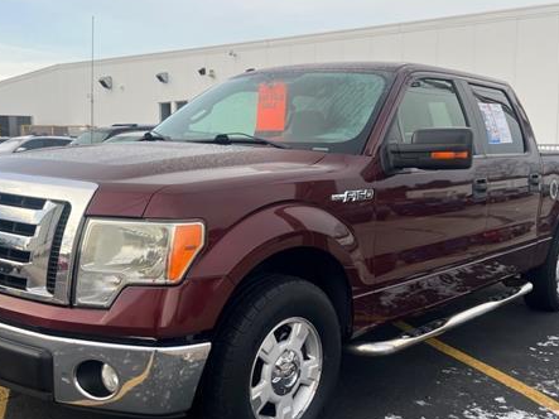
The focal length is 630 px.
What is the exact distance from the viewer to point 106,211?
94.4 inches

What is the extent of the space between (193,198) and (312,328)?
0.93 metres

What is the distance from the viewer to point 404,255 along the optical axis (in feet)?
11.6

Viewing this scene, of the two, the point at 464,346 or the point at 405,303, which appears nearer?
the point at 405,303

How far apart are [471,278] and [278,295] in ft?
6.46

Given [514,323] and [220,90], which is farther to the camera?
[514,323]

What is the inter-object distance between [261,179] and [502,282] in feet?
9.94

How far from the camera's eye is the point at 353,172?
320 centimetres

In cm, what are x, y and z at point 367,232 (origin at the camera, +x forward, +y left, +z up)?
(325, -45, -12)

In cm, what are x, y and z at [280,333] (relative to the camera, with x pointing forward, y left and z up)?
(289, -1, -57)

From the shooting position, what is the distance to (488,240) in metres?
4.34

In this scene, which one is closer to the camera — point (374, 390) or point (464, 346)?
point (374, 390)

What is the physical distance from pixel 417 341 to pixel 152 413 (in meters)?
1.70

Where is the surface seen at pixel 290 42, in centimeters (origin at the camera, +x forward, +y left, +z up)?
(2392, -41, 624)

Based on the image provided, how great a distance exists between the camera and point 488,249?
4.36 metres

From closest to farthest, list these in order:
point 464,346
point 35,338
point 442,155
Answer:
point 35,338
point 442,155
point 464,346

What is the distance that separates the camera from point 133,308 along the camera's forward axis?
7.69ft

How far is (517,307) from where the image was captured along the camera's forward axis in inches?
233

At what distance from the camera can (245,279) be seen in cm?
274

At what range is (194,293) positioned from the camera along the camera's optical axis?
2.41m

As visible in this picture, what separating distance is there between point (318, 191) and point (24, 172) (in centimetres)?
132

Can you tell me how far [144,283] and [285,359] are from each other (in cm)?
84

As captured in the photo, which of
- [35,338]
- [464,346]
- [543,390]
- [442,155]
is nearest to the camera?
[35,338]
